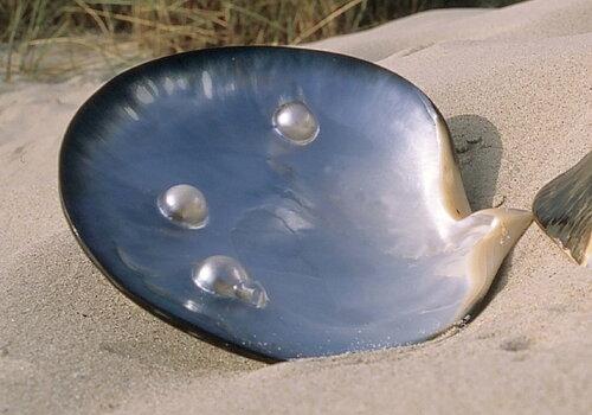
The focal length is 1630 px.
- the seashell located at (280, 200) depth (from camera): 0.567 meters.
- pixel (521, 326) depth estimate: 0.494 meters.
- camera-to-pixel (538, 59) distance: 0.652 meters.
